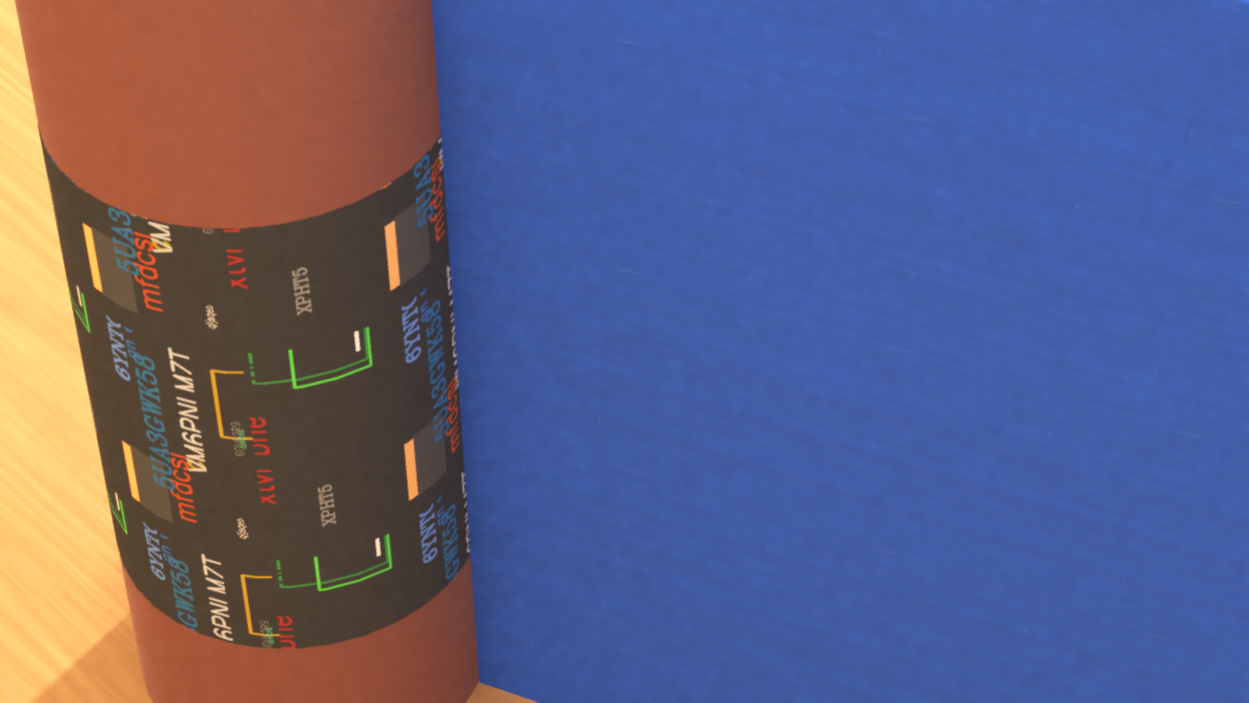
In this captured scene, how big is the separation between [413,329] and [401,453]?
1.14 inches

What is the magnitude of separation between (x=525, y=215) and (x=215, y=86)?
0.226ft

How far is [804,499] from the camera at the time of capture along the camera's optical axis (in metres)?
0.554

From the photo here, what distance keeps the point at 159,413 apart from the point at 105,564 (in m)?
0.119

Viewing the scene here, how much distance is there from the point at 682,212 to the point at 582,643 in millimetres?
126

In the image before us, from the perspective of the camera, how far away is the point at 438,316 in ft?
1.823

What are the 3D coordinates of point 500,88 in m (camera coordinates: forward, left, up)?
(0.519, 0.022, 0.046)

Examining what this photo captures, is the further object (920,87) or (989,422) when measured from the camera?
(989,422)

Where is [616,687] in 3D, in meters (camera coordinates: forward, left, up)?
(0.616, 0.002, -0.069)

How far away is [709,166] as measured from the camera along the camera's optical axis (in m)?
0.510

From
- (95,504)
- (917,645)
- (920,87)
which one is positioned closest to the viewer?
(920,87)

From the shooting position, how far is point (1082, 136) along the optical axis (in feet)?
1.547

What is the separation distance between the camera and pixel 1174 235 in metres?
0.477

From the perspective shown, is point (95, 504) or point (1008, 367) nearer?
point (1008, 367)

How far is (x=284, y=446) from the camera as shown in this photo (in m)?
0.552

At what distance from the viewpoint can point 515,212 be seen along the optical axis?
0.537m

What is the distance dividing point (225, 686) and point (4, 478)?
10.7 cm

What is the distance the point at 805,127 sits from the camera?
0.495m

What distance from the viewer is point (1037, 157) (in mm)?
478

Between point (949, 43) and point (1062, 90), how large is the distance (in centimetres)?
1.9

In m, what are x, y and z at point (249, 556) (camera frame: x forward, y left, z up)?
(0.572, 0.072, -0.039)

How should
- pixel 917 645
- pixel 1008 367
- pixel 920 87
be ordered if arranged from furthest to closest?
pixel 917 645 > pixel 1008 367 > pixel 920 87

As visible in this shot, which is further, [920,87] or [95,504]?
[95,504]
